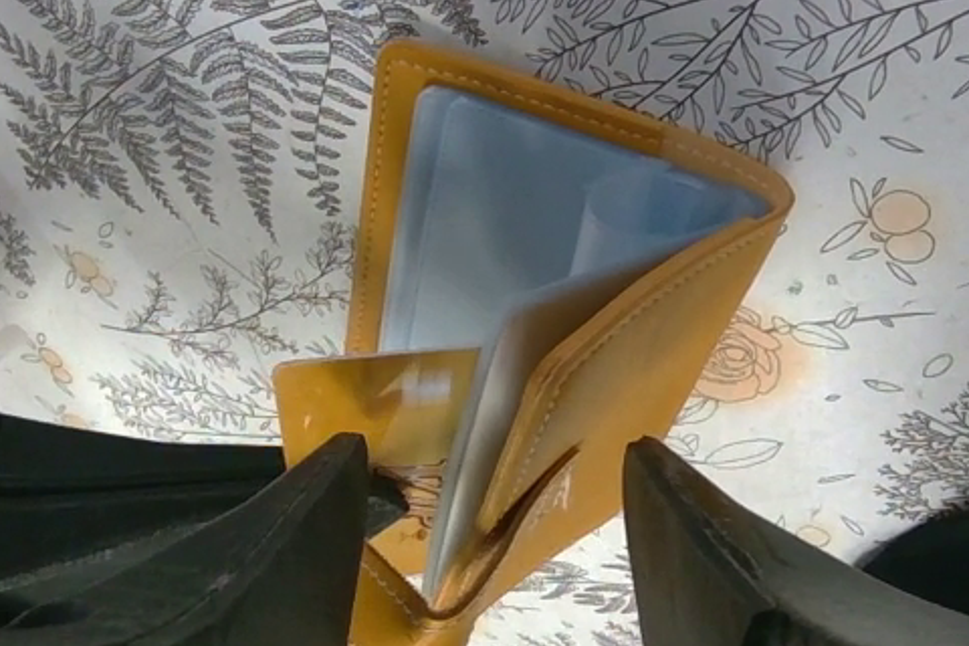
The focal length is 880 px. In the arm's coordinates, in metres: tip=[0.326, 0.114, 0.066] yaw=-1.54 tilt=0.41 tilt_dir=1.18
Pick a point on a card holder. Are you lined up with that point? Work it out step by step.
Card holder: at (570, 225)
Where the gripper would land: (494, 452)
Error right in the image ≈ -0.005 m (measured in the arm's xy plane; from this camera angle, the point appears right of the landing spot)
Error up in the image ≈ 0.012 m
Image right, in the arm's axes = (cos(yaw), sin(yaw)) = (cos(-1.54), sin(-1.54)) = (0.031, -1.000)
Image up, in the arm's axes = (-sin(yaw), cos(yaw)) = (1.000, 0.031)
Move = error right * image right + error up * image up = -0.005 * (0.031, -1.000) + 0.012 * (1.000, 0.031) = (0.012, 0.005) m
Target = tip + move = (0.326, 0.114) + (0.012, 0.005) = (0.338, 0.119) m
Length of the move = sqrt(0.012^2 + 0.005^2) = 0.013 m
Lined up (within 0.02 m)? 0.013 < 0.02, so yes
